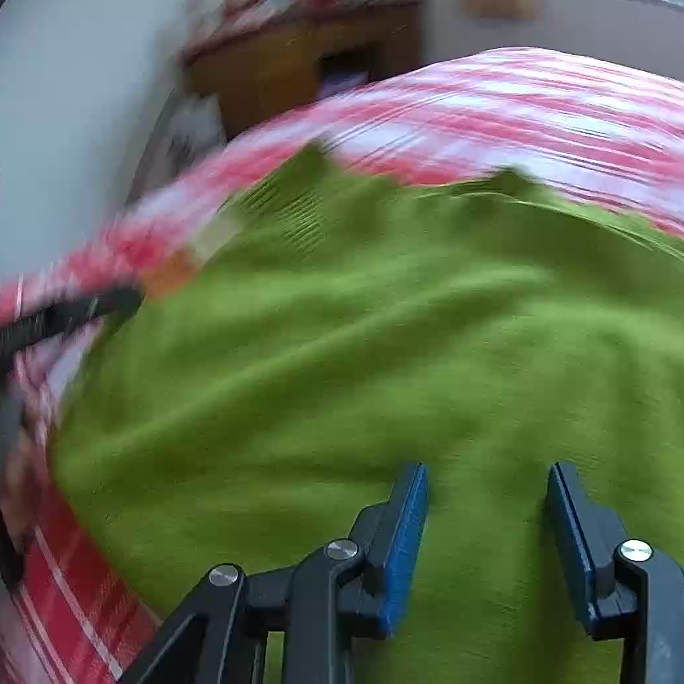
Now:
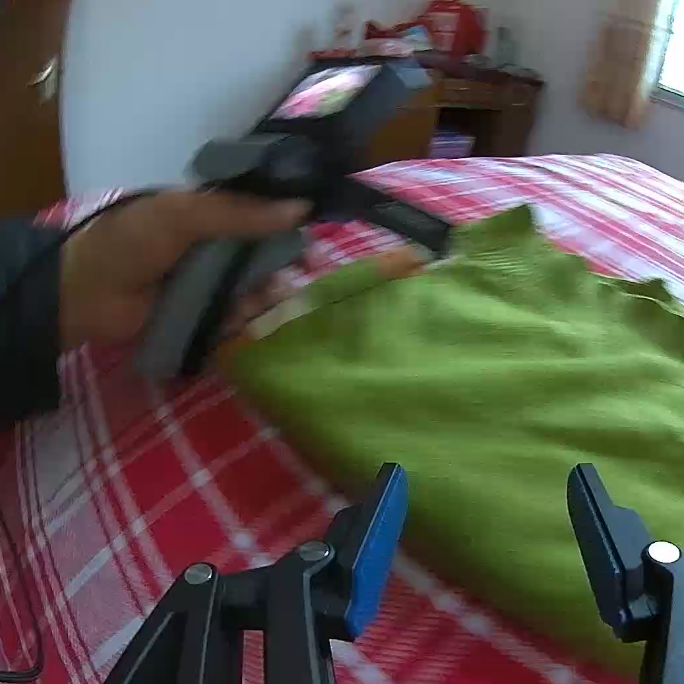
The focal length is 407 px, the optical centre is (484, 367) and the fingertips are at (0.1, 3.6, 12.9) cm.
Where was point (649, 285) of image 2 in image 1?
[497, 177]
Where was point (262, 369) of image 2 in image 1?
[55, 462]
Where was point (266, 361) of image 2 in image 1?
[56, 458]
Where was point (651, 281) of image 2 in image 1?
[501, 173]
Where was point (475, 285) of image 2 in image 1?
[252, 265]
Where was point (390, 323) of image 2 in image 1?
[147, 359]
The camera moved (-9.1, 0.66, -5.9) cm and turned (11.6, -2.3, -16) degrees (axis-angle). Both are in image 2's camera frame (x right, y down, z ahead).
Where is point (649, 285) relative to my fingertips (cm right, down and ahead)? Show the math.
Match in image 1: (497, 177)
Lens distortion: too large to triangulate
Depth by eye ~ 30.7 cm
Right of the camera ~ 13.5 cm
Down from the camera ~ -6.7 cm
From the fingertips = (right, down, depth) - fingertips = (13.5, -6.7, 30.7) - (0.1, 3.6, 12.9) = (13.4, -10.3, 17.8) cm
Between the fingers? no
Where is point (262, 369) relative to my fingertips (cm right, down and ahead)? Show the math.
Match in image 1: (55, 462)
Lens distortion: too large to triangulate
Depth by eye ~ 16.0 cm
Right of the camera ~ -9.8 cm
Down from the camera ~ 0.0 cm
From the fingertips = (right, down, depth) - fingertips = (-9.8, 0.0, 16.0) - (0.1, 3.6, 12.9) = (-9.9, -3.6, 3.1) cm
Between the fingers? no
